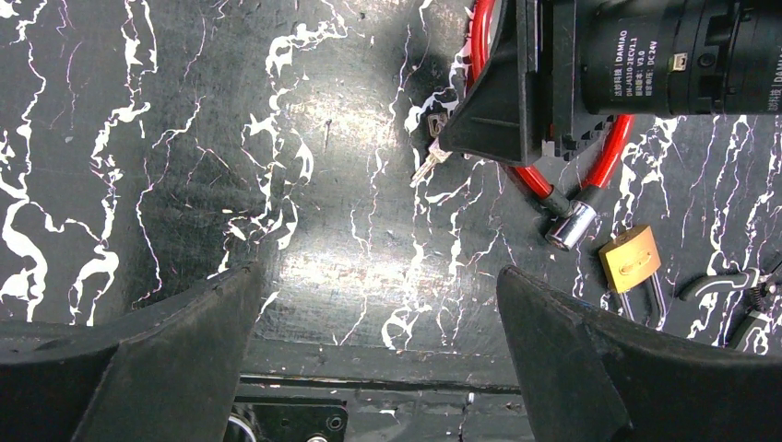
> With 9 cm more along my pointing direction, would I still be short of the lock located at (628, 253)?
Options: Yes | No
Yes
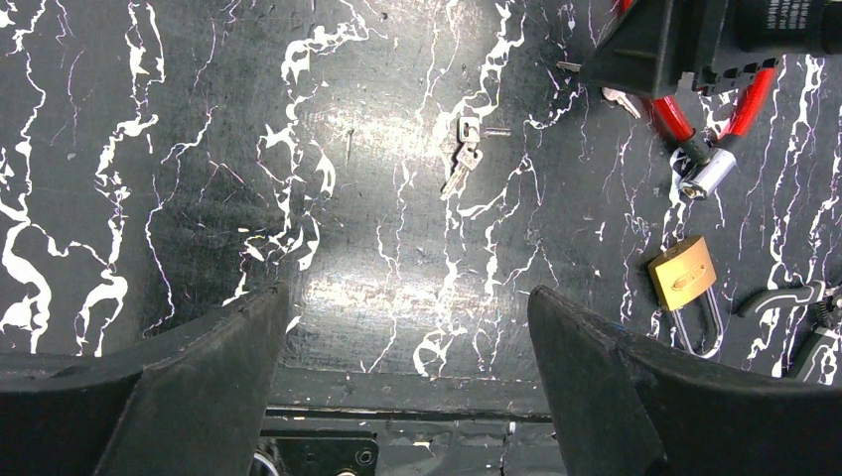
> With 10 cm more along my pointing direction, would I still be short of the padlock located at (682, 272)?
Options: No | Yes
Yes
